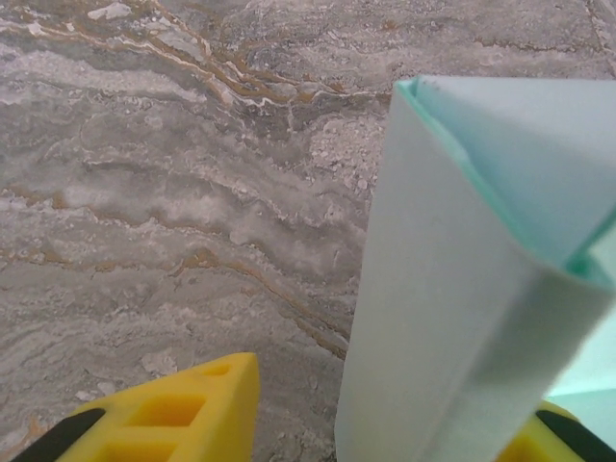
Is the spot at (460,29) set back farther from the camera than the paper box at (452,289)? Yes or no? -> yes
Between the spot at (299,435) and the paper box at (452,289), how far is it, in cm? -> around 8 centimetres
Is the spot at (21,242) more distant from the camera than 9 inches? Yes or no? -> no
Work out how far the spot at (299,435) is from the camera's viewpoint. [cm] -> around 11 centimetres
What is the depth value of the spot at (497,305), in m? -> around 0.04 metres
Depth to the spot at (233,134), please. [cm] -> around 14 centimetres
